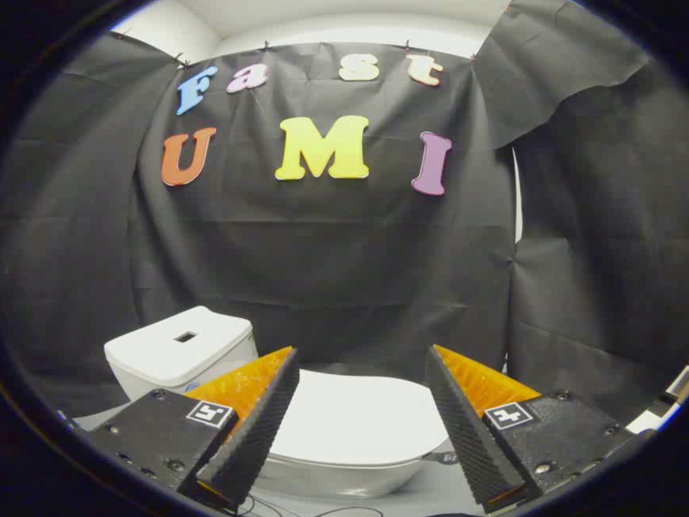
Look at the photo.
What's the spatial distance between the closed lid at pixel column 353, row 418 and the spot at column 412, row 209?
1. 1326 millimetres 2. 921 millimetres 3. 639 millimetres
2

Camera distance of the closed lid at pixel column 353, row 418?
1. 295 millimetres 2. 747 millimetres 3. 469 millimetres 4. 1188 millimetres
3

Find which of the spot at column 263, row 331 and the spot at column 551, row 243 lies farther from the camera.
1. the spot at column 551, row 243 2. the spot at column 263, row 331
2

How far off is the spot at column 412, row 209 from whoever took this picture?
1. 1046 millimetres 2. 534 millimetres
1

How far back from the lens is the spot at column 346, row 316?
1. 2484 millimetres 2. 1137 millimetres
2

